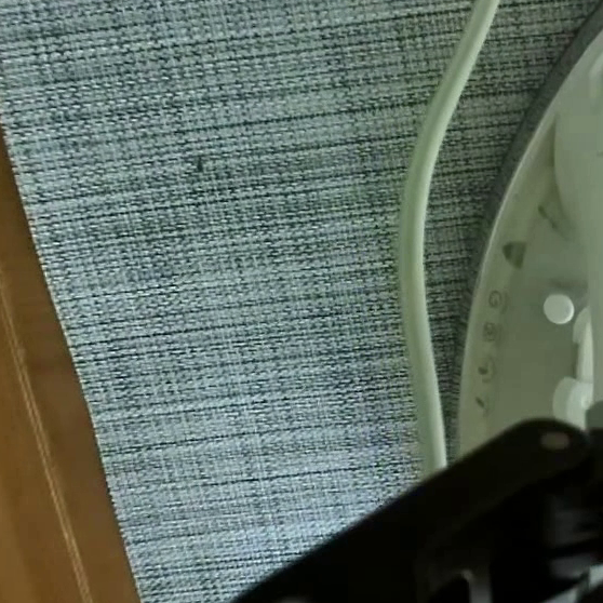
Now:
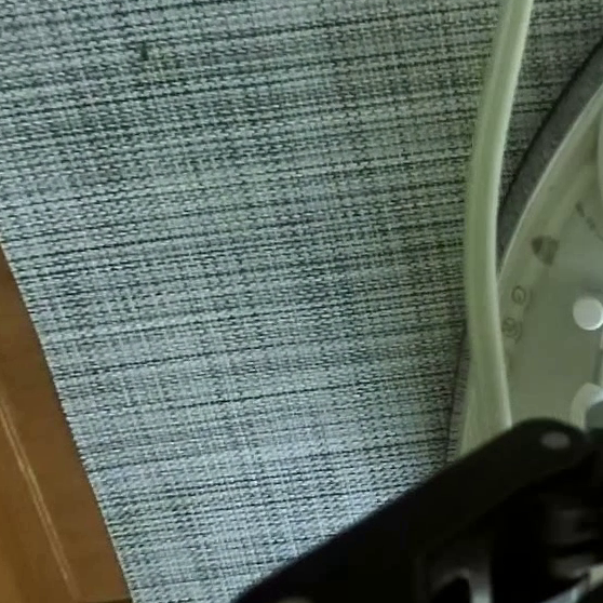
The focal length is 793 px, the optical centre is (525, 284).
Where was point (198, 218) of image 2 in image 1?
[238, 310]
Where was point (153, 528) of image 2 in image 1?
[183, 601]
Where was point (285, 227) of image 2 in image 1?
[316, 319]
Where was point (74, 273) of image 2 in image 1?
[125, 358]
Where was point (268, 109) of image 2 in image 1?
[305, 214]
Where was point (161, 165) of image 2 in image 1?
[208, 263]
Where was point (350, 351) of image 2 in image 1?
[371, 434]
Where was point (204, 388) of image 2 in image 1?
[236, 467]
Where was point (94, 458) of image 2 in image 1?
[132, 531]
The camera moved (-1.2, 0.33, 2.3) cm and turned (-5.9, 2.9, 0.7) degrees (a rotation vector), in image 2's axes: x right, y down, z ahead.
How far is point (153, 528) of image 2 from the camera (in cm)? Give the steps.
Same point in image 1: (183, 601)
Lens distortion: small
With the camera's turn undone = (183, 601) rotated by (5.9, -2.9, -0.7) degrees = (151, 520)
Parallax in y = 520 - 528 = -8 px, too small to triangulate
Estimated depth ≈ 32.7 cm
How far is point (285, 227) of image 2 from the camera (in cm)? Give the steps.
Same point in image 1: (316, 319)
Lens distortion: small
With the camera's turn undone = (316, 319) rotated by (5.9, -2.9, -0.7) degrees = (272, 240)
Parallax in x = 272 - 285 = -13 px
Pixels from centre = 272 - 525 = -253 px
Depth = (focal length · move right - pixels from centre · move ahead) / parallax = (793 · (-1.2) - (-253) · 2.3) / (-13) = (-951.6 - (-581.9)) / (-13) = -369.7 / (-13) = 28.4 cm
